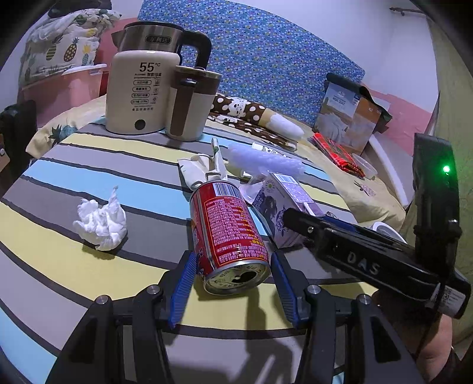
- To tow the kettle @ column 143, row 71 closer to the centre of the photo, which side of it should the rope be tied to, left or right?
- Right
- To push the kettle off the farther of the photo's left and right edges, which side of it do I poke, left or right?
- Left
